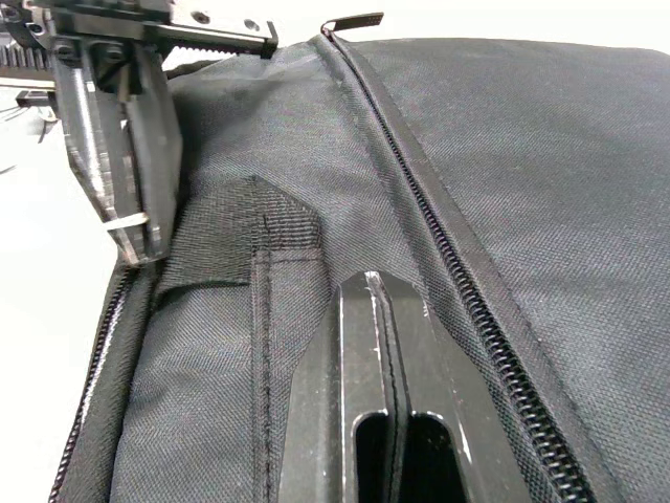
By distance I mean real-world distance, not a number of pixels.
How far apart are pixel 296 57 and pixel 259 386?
18.6 centimetres

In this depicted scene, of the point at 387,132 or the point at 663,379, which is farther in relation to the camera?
the point at 387,132

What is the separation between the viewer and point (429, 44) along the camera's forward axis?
0.216 metres

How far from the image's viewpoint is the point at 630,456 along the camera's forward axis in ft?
0.235

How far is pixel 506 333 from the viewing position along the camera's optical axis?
8.7 centimetres

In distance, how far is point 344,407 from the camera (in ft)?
0.191

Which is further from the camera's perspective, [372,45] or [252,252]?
[372,45]

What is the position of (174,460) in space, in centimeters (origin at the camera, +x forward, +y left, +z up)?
(8.1, 3.2, -4.3)

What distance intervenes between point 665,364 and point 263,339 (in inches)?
3.39

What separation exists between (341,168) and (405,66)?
0.291ft

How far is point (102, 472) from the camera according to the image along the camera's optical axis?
0.081 meters

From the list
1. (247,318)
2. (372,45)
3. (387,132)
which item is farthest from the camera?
(372,45)

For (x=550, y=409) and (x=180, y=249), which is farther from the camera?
(x=180, y=249)

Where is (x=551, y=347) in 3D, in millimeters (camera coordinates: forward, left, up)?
(86, -46, -21)

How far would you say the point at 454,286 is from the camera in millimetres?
102

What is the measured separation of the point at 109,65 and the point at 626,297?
5.87 inches

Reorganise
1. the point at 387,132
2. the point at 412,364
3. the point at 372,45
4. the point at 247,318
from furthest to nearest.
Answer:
the point at 372,45, the point at 387,132, the point at 247,318, the point at 412,364

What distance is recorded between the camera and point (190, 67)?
21.0cm

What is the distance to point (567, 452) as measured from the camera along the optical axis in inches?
2.89

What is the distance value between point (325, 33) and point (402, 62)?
2.66 inches

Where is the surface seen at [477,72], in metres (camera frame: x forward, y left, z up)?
(0.191, -0.067, 0.081)

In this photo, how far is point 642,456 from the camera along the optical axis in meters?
0.071
